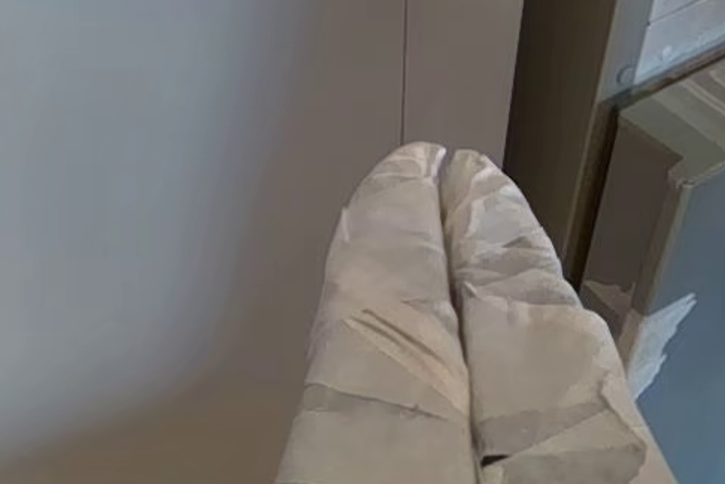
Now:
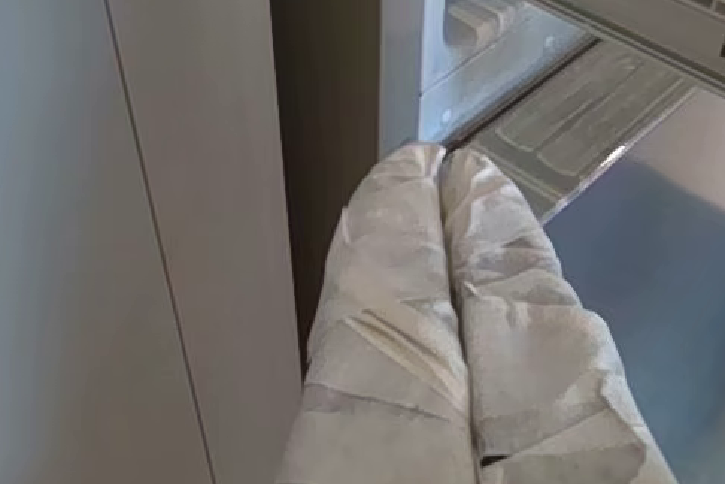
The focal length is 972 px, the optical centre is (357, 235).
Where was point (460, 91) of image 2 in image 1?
[685, 29]
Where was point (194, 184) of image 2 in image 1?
[446, 61]
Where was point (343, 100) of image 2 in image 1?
[581, 15]
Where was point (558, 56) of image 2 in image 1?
out of view
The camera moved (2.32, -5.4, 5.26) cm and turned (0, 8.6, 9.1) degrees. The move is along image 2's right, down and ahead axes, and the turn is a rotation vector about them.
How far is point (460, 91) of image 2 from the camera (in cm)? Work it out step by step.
Same point in image 1: (685, 29)
Lens distortion: small
Corrected for the turn = (685, 29) rotated by (0, -8.6, -9.1) degrees = (495, 0)
Shift in y = 0 - 91 = -91 px
Pixels from centre = 0 - 235 = -235 px
Depth = (focal length * move down - pixels from centre * move ahead) / shift = (972 * (-5.4) - (-235) * 5.26) / (-91) = (-5248.8 - (-1236.1)) / (-91) = -4012.7 / (-91) = 44.1 cm
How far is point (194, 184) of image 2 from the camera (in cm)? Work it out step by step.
Same point in image 1: (446, 61)
Lens distortion: small
Corrected for the turn = (446, 61) rotated by (0, -8.6, -9.1) degrees = (272, 61)
Shift in y = 61 - 184 = -123 px
Pixels from centre = 61 - 235 = -174 px
Depth = (focal length * move down - pixels from centre * move ahead) / shift = (972 * (-5.4) - (-174) * 5.26) / (-123) = (-5248.8 - (-915.24)) / (-123) = -4333.56 / (-123) = 35.2 cm
